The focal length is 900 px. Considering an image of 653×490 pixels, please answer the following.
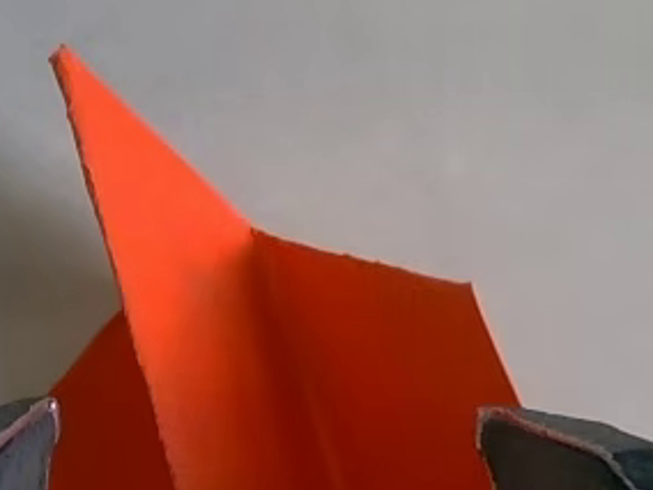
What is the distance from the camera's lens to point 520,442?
0.10 meters

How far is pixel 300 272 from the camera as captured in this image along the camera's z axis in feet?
0.52

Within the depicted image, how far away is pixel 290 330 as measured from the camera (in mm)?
157

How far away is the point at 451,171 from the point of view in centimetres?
22.2

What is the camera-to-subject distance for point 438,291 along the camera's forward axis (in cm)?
12.8

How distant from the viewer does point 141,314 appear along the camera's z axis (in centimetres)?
12.0

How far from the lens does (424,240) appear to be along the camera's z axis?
206mm

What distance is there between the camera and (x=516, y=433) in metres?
0.10
